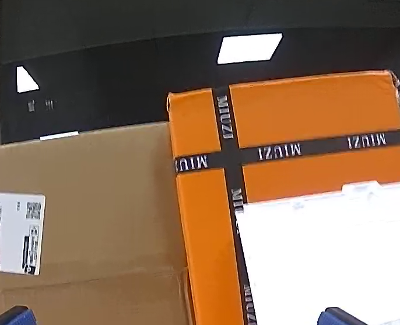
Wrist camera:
the spot at pixel <299, 111> observed depth	14.1 inches
the spot at pixel <84, 135> camera range	16.1 inches
the spot at pixel <128, 276> camera depth	15.1 inches
est. distance the spot at pixel <300, 201> to the brown carton at <33, 269>	9.8 inches
